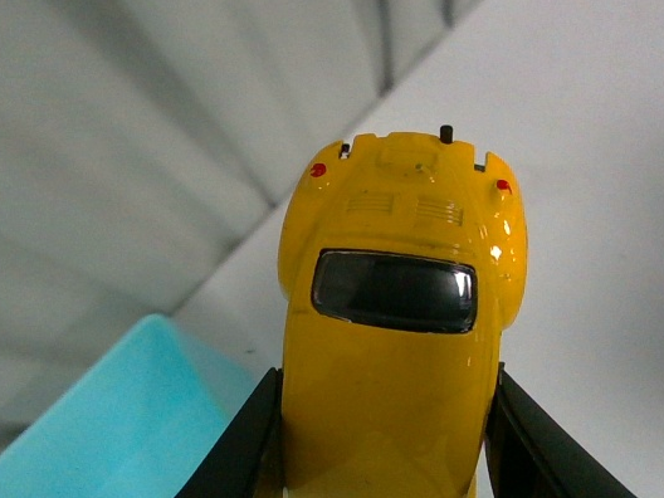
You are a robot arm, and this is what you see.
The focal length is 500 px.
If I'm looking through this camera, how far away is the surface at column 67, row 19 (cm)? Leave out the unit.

22

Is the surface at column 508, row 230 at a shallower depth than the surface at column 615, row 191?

Yes

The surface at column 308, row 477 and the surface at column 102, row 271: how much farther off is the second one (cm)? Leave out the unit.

25

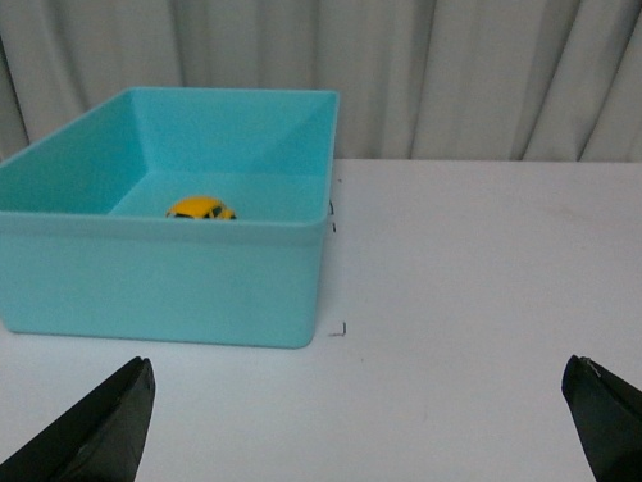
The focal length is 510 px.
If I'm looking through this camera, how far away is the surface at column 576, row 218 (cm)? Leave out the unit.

56

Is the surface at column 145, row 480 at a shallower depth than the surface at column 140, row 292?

Yes

